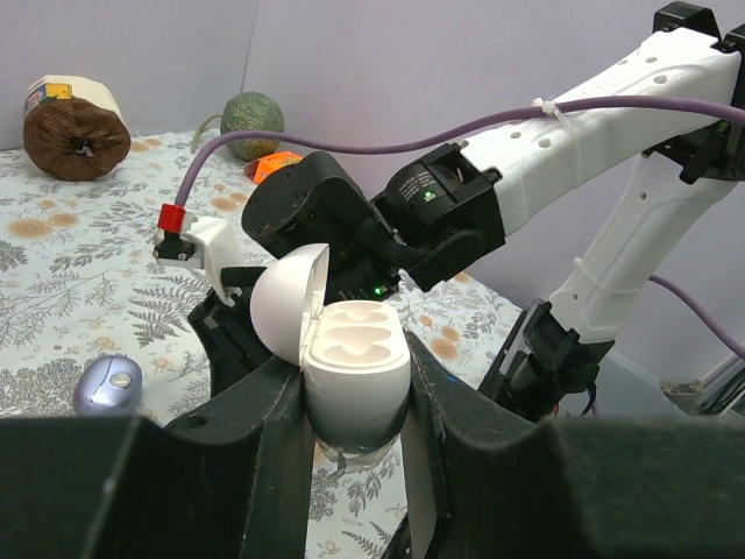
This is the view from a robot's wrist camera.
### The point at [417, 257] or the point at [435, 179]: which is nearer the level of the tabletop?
The point at [417, 257]

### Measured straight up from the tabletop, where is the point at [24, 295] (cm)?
0.0 centimeters

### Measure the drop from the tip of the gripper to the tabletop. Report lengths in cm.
27.5 centimeters

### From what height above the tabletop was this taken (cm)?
37.0 centimeters

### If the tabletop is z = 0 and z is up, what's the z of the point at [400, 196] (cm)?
25.2 centimeters

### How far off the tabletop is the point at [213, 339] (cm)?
11.8 centimeters

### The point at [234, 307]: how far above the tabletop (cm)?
14.4 centimeters

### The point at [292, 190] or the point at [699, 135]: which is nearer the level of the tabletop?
The point at [292, 190]

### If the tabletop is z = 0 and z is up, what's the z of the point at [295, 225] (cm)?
24.0 centimeters

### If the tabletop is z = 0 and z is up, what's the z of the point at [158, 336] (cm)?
0.0 centimeters

